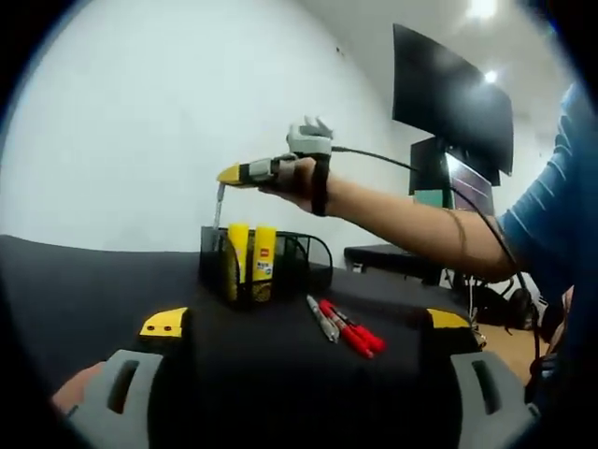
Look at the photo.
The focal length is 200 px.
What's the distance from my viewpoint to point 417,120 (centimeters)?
About 41.2 centimeters
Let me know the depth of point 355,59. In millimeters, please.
About 1211 millimeters
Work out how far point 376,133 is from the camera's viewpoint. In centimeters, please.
About 141.2 centimeters
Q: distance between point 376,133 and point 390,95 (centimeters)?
About 69.6 centimeters
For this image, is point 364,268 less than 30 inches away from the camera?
No
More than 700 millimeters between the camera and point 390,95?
Yes
